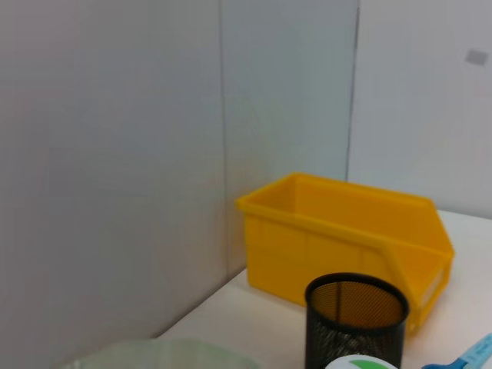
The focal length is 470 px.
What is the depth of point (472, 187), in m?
0.820
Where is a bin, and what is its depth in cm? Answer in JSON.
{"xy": [346, 237], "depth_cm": 47.7}
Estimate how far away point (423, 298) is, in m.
0.477
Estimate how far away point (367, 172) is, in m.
0.907
